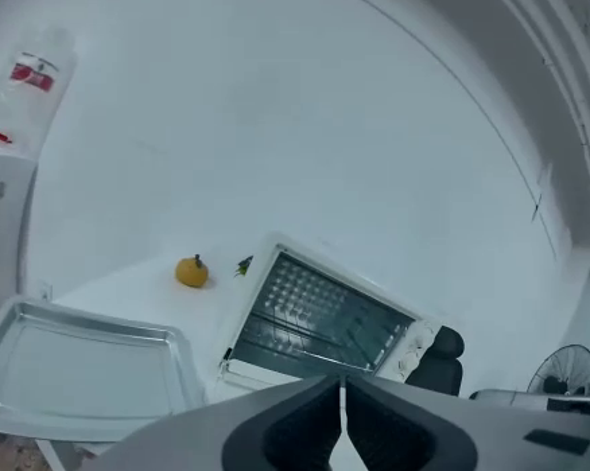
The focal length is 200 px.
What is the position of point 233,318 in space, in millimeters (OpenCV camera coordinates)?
(-98, 123, 299)

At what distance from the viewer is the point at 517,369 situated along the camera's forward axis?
3.480ft

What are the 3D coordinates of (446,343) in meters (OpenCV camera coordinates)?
(0.722, 0.510, 0.710)

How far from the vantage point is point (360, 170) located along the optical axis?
0.734 m

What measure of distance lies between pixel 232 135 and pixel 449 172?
91.1cm

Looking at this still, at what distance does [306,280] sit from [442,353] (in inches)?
31.37

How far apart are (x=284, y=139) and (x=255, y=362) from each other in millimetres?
669

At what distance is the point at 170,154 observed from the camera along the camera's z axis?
2.164ft

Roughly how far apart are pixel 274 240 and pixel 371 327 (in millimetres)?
366

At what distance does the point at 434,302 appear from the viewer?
2.670 ft

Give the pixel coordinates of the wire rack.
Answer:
(315, 312)

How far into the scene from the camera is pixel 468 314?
2.807 ft

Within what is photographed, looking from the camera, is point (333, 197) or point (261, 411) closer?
point (261, 411)

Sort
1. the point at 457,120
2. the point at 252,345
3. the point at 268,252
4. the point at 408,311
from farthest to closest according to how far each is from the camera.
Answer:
the point at 457,120 → the point at 252,345 → the point at 408,311 → the point at 268,252

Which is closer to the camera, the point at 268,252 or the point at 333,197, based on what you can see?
the point at 268,252

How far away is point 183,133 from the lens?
0.661 m

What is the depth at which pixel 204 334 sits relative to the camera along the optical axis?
40.1 cm

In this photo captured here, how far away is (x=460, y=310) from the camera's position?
2.763ft
